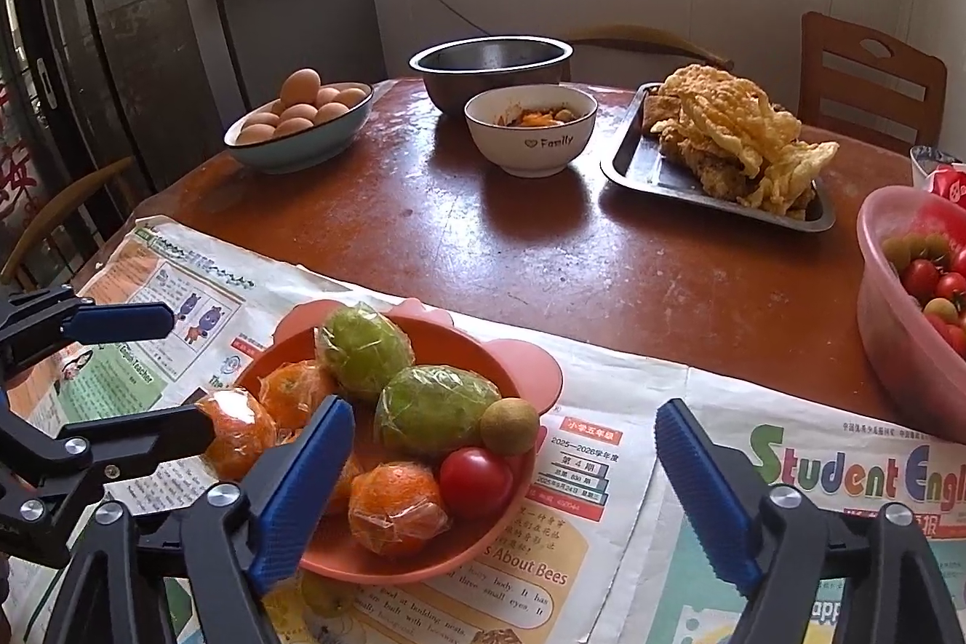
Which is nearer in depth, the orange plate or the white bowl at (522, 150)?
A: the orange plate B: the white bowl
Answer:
A
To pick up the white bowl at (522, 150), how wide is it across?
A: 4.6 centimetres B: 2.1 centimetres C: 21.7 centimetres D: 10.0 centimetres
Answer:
D
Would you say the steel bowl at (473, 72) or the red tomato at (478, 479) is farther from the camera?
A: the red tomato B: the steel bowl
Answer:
B
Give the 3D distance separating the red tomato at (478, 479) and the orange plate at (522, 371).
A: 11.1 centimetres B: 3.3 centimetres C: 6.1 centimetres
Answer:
C
